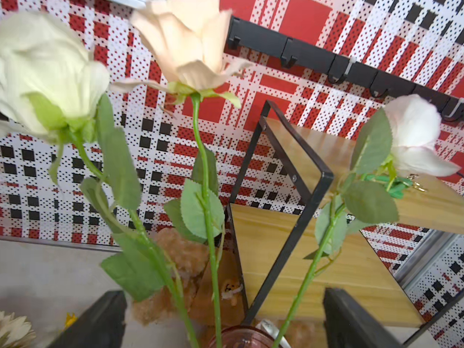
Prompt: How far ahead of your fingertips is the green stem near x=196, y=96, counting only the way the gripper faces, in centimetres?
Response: Around 11.0 cm.

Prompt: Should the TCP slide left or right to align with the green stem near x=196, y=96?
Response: Left.

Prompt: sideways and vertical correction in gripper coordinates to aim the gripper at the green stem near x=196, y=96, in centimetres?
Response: Left 1.9 cm, up 4.8 cm.

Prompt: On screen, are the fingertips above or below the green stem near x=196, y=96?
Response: Below.

